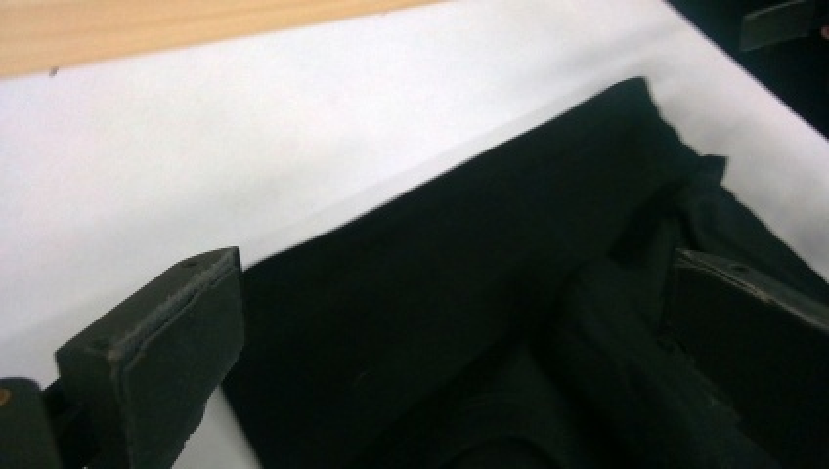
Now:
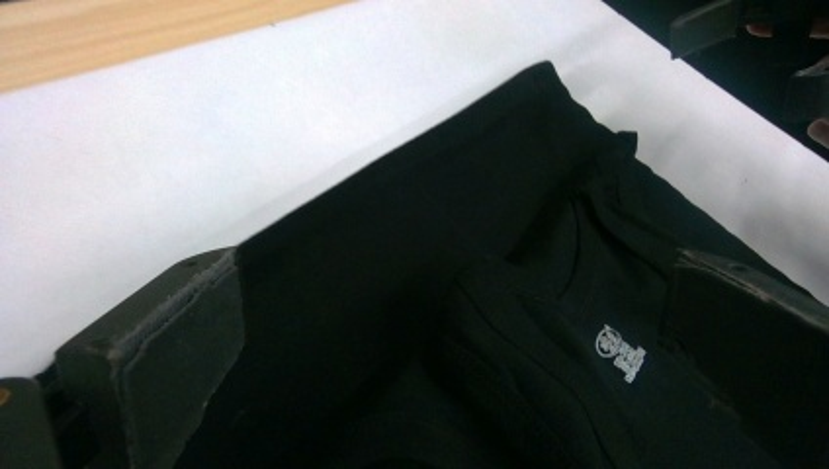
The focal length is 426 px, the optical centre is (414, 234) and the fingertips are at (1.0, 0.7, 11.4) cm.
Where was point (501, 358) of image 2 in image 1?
[617, 355]
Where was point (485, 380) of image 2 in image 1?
[599, 373]
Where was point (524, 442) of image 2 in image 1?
[633, 438]
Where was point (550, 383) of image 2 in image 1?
[663, 385]
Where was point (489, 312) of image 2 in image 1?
[605, 310]
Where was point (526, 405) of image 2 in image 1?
[639, 402]
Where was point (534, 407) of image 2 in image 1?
[647, 405]
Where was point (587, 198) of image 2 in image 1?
[683, 215]
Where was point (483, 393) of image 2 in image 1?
[596, 386]
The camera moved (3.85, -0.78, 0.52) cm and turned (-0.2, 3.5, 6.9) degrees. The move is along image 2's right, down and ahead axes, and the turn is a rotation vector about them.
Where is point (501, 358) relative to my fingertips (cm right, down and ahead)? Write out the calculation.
Same point in image 1: (617, 355)
Lens distortion: small
With the camera's turn undone = (617, 355) rotated by (0.2, -3.5, -6.9) degrees = (598, 327)
Parallax in x = 598 − 501 = 97 px
Pixels from centre = 598 − 414 = 184 px
Depth = (focal length × move right − pixels from centre × move ahead) / parallax = (426 × 3.85 − 184 × 0.52) / 97 = (1640.1 − 95.68) / 97 = 1544.42 / 97 = 15.9 cm
Right of the camera = (x − centre x) × depth / focal length = (501 − 414) × 15.9 / 426 = 3.2 cm
Down from the camera = (y − centre y) × depth / focal length = (358 − 234) × 15.9 / 426 = 4.6 cm
From the fingertips = (right, down, depth) − fingertips = (3.2, 4.6, 15.9) − (1.0, 0.7, 11.4) = (2.2, 3.9, 4.5) cm
Between the fingers? no
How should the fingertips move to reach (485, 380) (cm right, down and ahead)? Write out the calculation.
Same point in image 1: (599, 373)
Lens distortion: small
With the camera's turn undone = (599, 373) rotated by (0.2, -3.5, -6.9) degrees = (583, 347)
Parallax in x = 583 − 485 = 98 px
Pixels from centre = 583 − 414 = 169 px
Depth = (focal length × move right − pixels from centre × move ahead) / parallax = (426 × 3.85 − 169 × 0.52) / 98 = (1640.1 − 87.88) / 98 = 1552.22 / 98 = 15.8 cm
Right of the camera = (x − centre x) × depth / focal length = (485 − 414) × 15.8 / 426 = 2.6 cm
Down from the camera = (y − centre y) × depth / focal length = (380 − 234) × 15.8 / 426 = 5.4 cm
From the fingertips = (right, down, depth) − fingertips = (2.6, 5.4, 15.8) − (1.0, 0.7, 11.4) = (1.6, 4.7, 4.4) cm
Between the fingers? no
